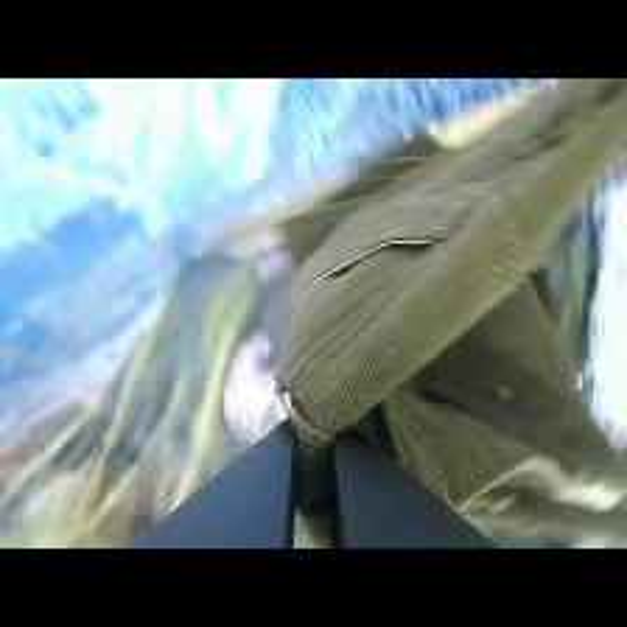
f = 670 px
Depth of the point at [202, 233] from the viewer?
Approximately 24.6 in
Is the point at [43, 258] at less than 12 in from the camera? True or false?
False
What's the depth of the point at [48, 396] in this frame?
Approximately 26.4 in
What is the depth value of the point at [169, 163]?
Approximately 25.9 in
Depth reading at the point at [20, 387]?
Approximately 27.1 in
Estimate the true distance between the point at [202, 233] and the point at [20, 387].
Approximately 10.0 in
